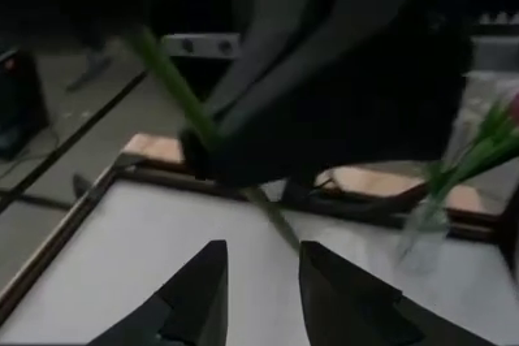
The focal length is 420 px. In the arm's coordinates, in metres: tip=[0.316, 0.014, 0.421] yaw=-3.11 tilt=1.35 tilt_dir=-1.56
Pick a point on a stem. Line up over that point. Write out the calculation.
Stem: at (168, 76)
Spot straight below the gripper: below the image
Error right in the image ≈ -0.026 m
Error up in the image ≈ 0.006 m
Image right, in the arm's axes = (cos(yaw), sin(yaw)) = (cos(-3.11), sin(-3.11)) = (-1.000, -0.032)
Image up, in the arm's axes = (-sin(yaw), cos(yaw)) = (0.032, -1.000)
Move = error right * image right + error up * image up = -0.026 * (-1.000, -0.032) + 0.006 * (0.032, -1.000) = (0.026, -0.005) m
Goal = tip + move = (0.316, 0.014) + (0.026, -0.005) = (0.342, 0.009) m
Length of the move = sqrt(0.026^2 + (-0.005)^2) = 0.026 m
Lined up before moving (within 0.02 m)? 0.026 >= 0.02, so no
